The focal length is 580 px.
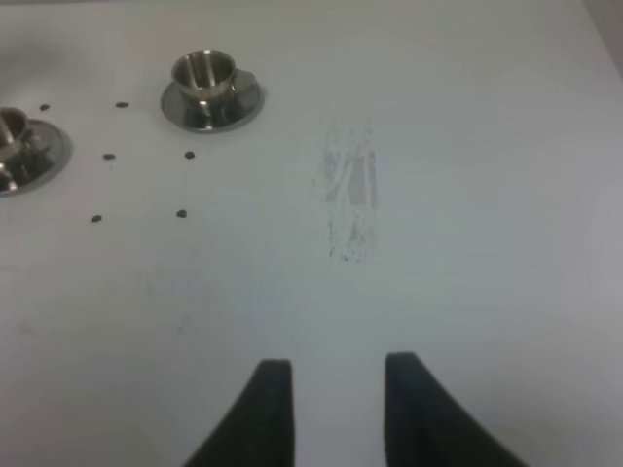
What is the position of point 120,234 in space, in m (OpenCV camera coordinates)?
(-0.149, -0.002, 0.465)

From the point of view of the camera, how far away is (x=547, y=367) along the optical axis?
373mm

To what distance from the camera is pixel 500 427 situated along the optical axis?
0.351m

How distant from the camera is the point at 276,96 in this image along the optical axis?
57.1 centimetres

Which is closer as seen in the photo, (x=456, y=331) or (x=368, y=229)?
(x=456, y=331)

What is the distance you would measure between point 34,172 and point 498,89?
42.7 cm

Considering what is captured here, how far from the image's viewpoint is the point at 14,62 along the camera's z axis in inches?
24.72

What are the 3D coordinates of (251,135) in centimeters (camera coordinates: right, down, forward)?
(-5.3, -9.3, 53.6)

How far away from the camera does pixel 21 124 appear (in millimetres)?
505

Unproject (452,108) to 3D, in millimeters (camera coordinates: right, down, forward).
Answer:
(133, -120, 548)

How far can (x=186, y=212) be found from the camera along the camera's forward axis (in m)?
0.477

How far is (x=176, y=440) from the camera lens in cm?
35.5

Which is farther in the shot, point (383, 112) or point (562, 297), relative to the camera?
point (383, 112)

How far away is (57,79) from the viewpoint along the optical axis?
0.605m

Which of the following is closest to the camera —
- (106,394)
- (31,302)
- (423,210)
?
(106,394)

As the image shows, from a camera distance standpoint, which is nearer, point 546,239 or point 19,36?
point 546,239

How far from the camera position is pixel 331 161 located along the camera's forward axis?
20.00 inches

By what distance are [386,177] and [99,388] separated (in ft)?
1.343

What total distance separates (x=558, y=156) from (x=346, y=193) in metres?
0.184

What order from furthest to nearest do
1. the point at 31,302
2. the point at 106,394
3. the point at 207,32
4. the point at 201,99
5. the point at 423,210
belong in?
the point at 207,32
the point at 201,99
the point at 423,210
the point at 31,302
the point at 106,394

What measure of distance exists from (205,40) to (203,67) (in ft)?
0.346

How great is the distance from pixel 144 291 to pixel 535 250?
28.9 cm

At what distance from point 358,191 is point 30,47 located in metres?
0.418
